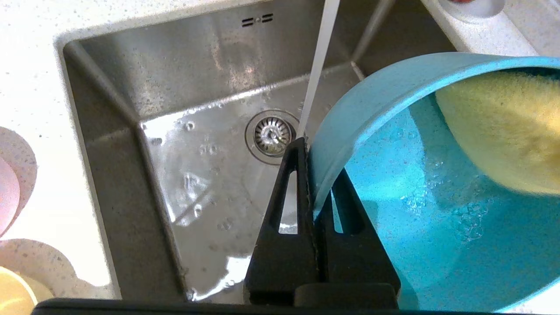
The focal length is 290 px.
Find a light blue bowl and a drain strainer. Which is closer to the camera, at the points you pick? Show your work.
Light blue bowl: pixel (469, 235), depth ~ 17.1 cm
Drain strainer: pixel (269, 131), depth ~ 55.8 cm
Depths: 17.1 < 55.8
Closer to the camera: light blue bowl
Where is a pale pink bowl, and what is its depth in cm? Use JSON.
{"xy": [8, 178], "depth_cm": 26.1}
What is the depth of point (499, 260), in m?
0.160
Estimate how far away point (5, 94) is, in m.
0.299
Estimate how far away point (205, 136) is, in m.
0.537
